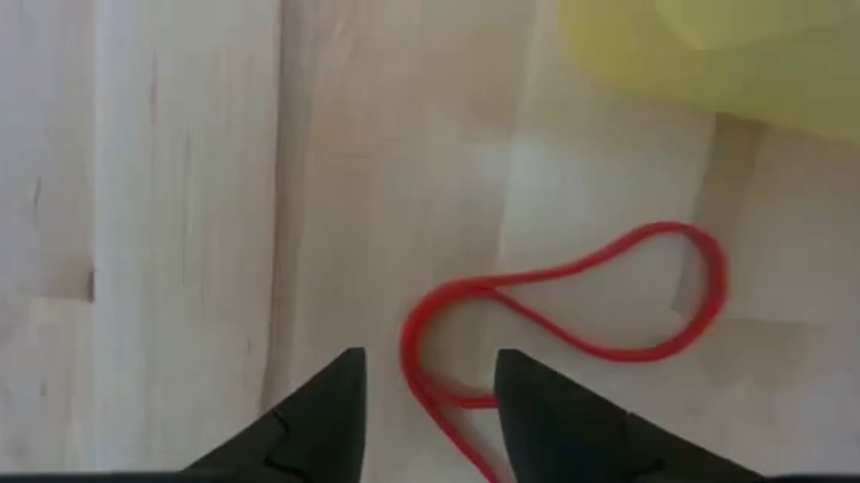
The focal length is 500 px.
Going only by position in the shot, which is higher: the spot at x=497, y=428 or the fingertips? the fingertips
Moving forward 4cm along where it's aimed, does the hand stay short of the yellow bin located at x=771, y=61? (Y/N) N
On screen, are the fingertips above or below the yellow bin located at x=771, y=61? below
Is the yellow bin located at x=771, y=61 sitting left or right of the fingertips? right
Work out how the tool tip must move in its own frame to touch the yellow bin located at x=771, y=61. right 7.1cm, up 6.4cm, forward 1.8cm
